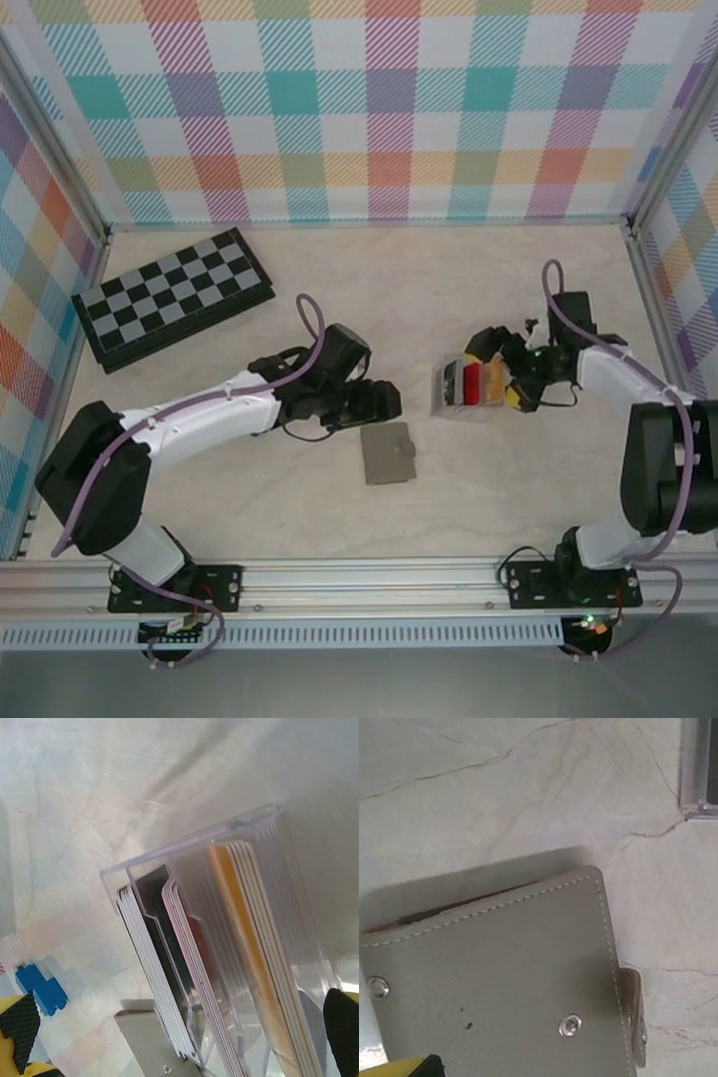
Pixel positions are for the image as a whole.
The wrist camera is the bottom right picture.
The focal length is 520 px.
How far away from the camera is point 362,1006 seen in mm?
166

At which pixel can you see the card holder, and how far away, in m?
(495, 1020), 0.168 m

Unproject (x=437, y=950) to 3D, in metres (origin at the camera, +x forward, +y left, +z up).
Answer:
(0.156, 0.029, -0.016)

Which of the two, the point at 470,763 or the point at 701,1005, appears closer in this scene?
the point at 470,763

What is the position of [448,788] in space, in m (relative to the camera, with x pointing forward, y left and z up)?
(0.164, 0.027, 0.034)

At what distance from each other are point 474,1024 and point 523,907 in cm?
3.9

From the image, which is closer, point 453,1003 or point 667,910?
point 453,1003

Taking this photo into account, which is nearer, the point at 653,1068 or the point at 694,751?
the point at 694,751

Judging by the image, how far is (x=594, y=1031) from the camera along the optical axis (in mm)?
187

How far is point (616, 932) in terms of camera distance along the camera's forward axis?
0.201 meters

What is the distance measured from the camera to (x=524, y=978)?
0.170 metres

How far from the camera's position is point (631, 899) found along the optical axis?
0.658 feet

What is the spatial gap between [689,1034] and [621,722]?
0.137m

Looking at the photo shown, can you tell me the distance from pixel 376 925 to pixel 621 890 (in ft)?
0.288

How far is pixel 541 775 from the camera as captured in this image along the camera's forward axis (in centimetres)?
17.6

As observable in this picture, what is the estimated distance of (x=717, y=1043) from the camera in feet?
0.772

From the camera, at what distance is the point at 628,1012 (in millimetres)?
194

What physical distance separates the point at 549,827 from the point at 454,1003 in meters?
0.066
